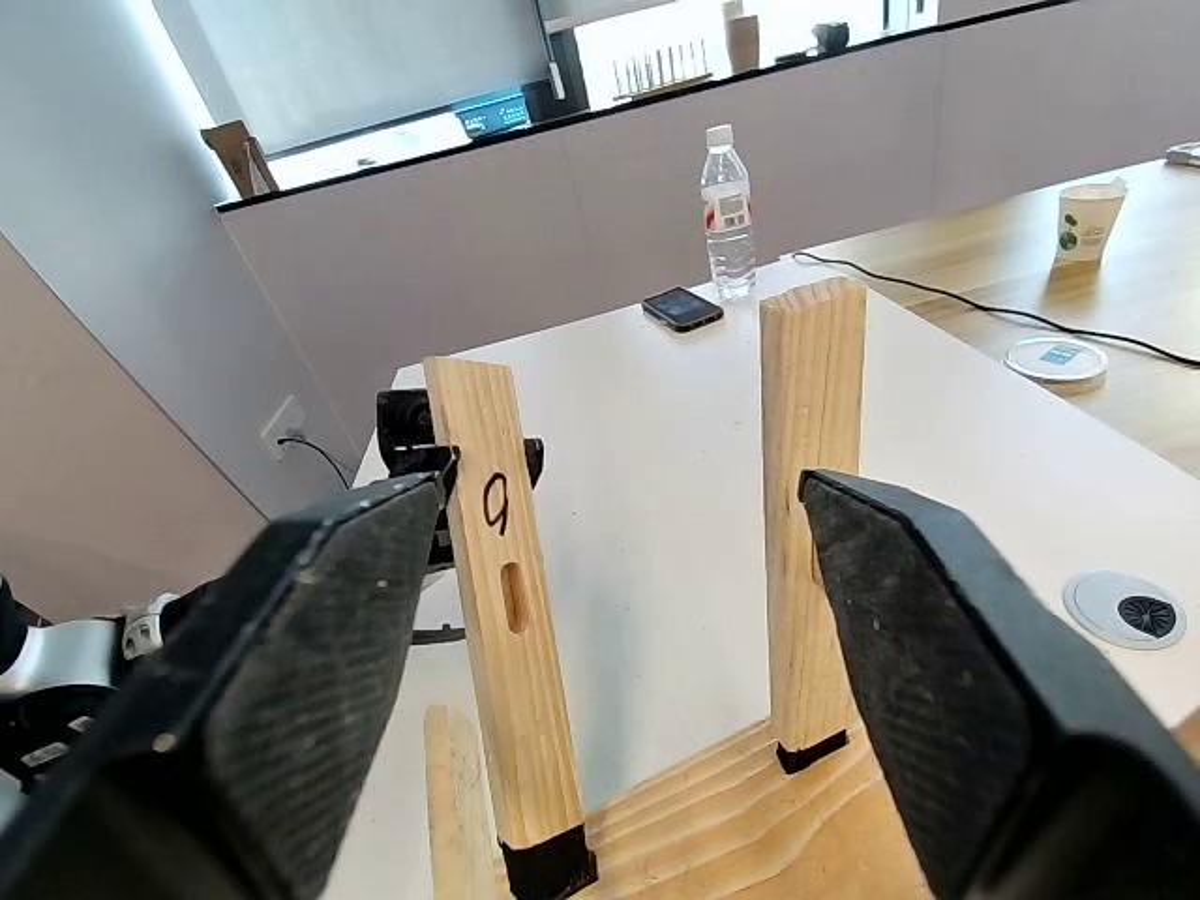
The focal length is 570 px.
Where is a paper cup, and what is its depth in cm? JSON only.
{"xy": [1090, 207], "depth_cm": 69.9}
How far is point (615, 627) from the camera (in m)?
0.418
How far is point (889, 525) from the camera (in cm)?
7.1
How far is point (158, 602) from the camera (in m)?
0.355
